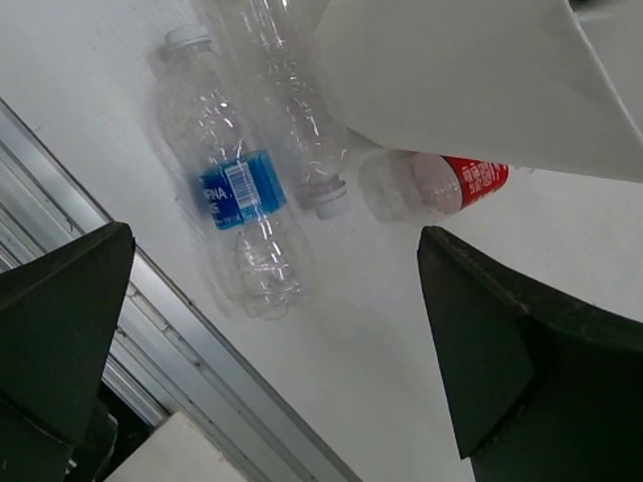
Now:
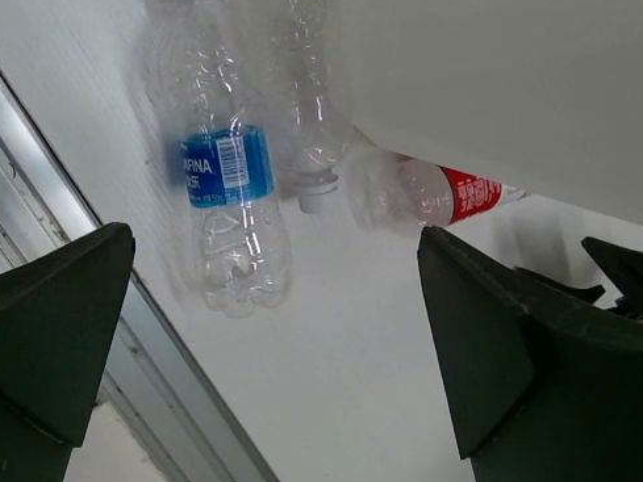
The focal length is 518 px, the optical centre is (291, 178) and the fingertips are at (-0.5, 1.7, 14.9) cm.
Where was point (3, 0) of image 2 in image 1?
[38, 90]
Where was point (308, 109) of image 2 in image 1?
[304, 128]
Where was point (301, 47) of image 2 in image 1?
[285, 77]
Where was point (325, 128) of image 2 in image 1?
[324, 141]
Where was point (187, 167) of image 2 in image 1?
[207, 196]
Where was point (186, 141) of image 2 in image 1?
[202, 174]
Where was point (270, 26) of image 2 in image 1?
[254, 65]
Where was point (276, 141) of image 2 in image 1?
[283, 160]
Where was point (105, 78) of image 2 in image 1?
[129, 135]
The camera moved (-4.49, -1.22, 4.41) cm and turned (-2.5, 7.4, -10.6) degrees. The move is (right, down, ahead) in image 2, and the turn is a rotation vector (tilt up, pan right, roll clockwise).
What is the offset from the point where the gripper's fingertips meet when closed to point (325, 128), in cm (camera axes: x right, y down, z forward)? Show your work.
Same point in image 1: (324, 141)
Lens distortion: small
With the camera's turn undone = (324, 141) rotated by (2.5, -7.4, 10.6) degrees = (266, 119)
Parallax in x = 266 − 325 = -59 px
Pixels from centre = 266 − 291 = -25 px
Depth = (focal length × move right − pixels from centre × move ahead) ÷ parallax = (518 × (-4.49) − (-25) × 4.41) ÷ (-59) = (-2325.82 − (-110.25)) ÷ (-59) = -2215.57 ÷ (-59) = 37.6 cm
Right of the camera = (x − centre x) × depth ÷ focal length = (325 − 291) × 37.6 ÷ 518 = 2.5 cm
Down from the camera = (y − centre y) × depth ÷ focal length = (128 − 178) × 37.6 ÷ 518 = -3.6 cm
Offset = (right, down, depth) − fingertips = (2.5, -3.6, 37.6) − (-0.5, 1.7, 14.9) = (3.0, -5.3, 22.7) cm
Between the fingers? no
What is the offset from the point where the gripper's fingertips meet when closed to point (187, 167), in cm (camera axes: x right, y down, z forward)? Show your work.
Same point in image 1: (207, 196)
Lens distortion: small
With the camera's turn undone = (207, 196) rotated by (2.5, -7.4, 10.6) degrees = (137, 151)
Parallax in x = 137 − 187 = -50 px
Pixels from centre = 137 − 291 = -154 px
Depth = (focal length × move right − pixels from centre × move ahead) ÷ parallax = (518 × (-4.49) − (-154) × 4.41) ÷ (-50) = (-2325.82 − (-679.14)) ÷ (-50) = -1646.68 ÷ (-50) = 32.9 cm
Right of the camera = (x − centre x) × depth ÷ focal length = (187 − 291) × 32.9 ÷ 518 = -6.6 cm
Down from the camera = (y − centre y) × depth ÷ focal length = (167 − 178) × 32.9 ÷ 518 = -0.7 cm
Offset = (right, down, depth) − fingertips = (-6.6, -0.7, 32.9) − (-0.5, 1.7, 14.9) = (-6.1, -2.4, 18.0) cm
Between the fingers? no
